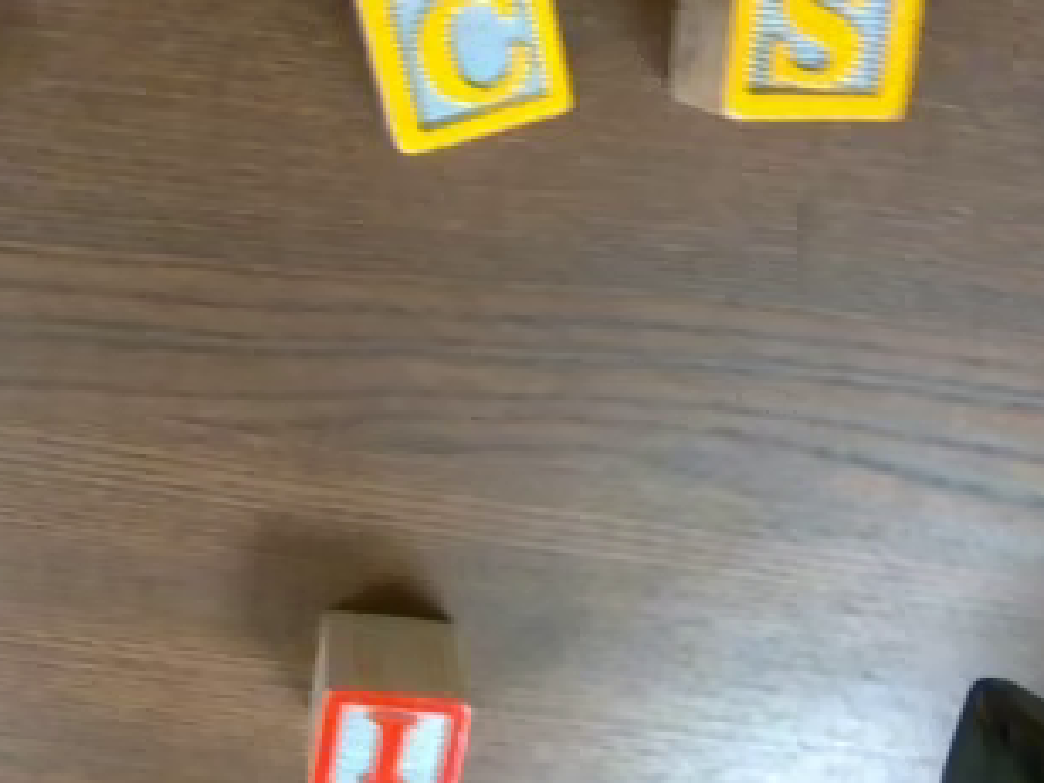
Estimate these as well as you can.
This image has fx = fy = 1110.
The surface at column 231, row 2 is 0.000 meters above the table.
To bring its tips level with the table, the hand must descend 0.141 meters.
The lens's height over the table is 0.220 meters.
